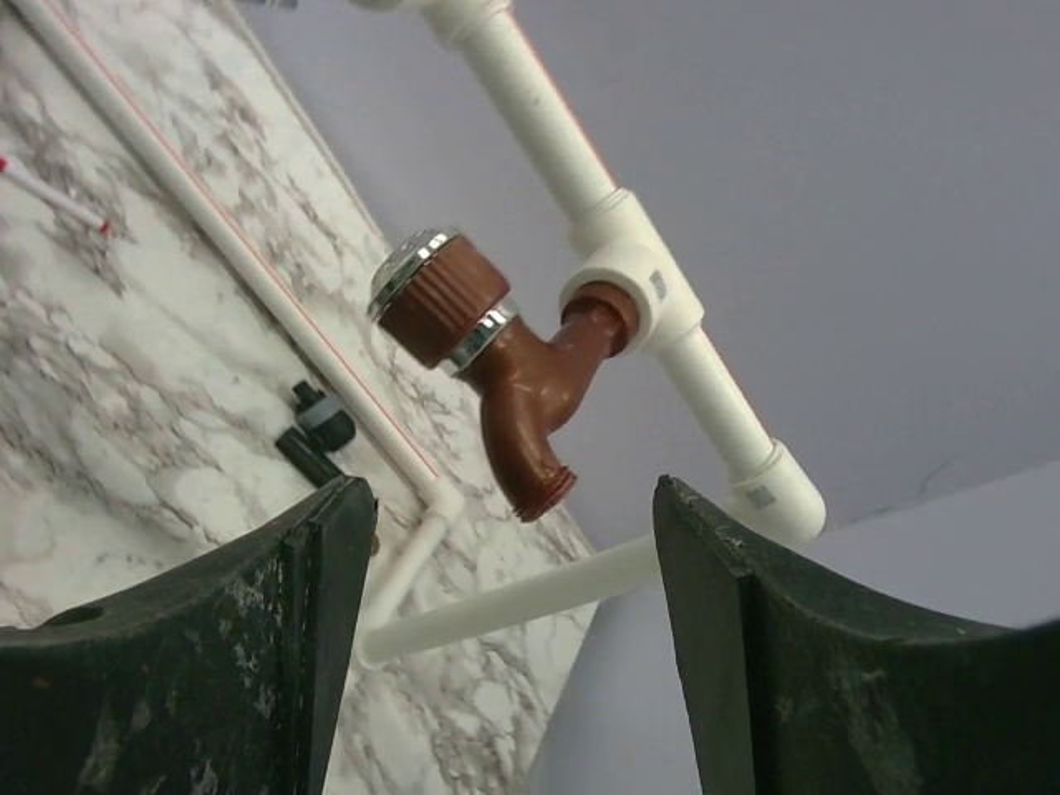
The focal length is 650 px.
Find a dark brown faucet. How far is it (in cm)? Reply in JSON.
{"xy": [439, 302], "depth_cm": 18.0}
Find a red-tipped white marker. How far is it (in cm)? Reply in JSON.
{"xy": [75, 207], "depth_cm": 48.5}
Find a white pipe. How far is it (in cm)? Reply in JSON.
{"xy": [613, 572], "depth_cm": 36.4}
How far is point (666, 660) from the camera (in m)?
0.71
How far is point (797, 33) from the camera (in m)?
0.55
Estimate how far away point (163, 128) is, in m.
0.59
